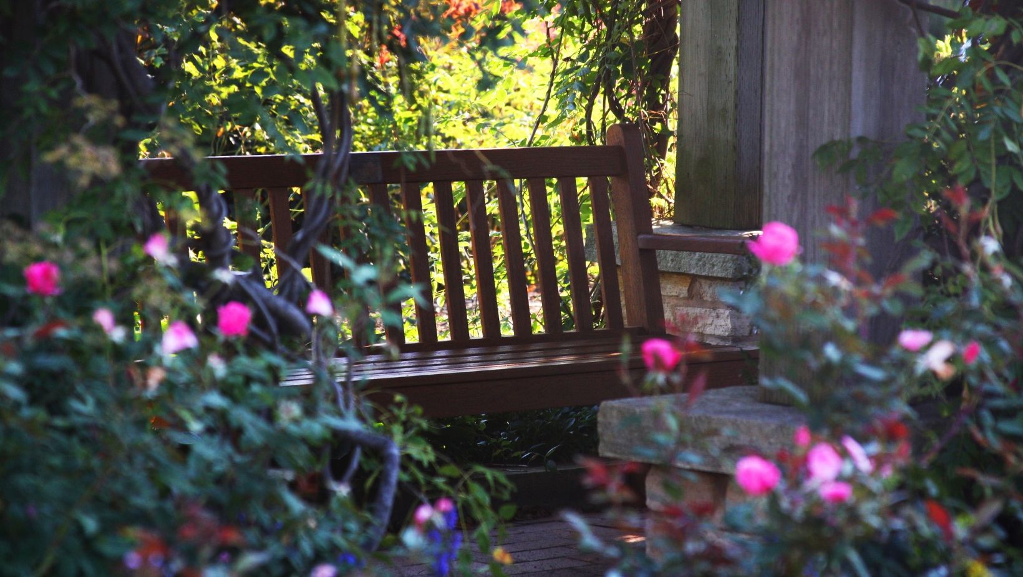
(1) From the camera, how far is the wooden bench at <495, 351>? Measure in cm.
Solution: 325
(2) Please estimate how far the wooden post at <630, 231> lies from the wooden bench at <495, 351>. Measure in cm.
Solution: 49
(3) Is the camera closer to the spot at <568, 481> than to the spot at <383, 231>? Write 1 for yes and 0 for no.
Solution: 0
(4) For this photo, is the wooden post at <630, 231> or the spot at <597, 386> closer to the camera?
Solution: spot at <597, 386>
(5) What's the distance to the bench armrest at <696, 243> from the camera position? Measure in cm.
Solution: 338
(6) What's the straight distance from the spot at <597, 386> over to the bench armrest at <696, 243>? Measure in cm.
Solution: 51
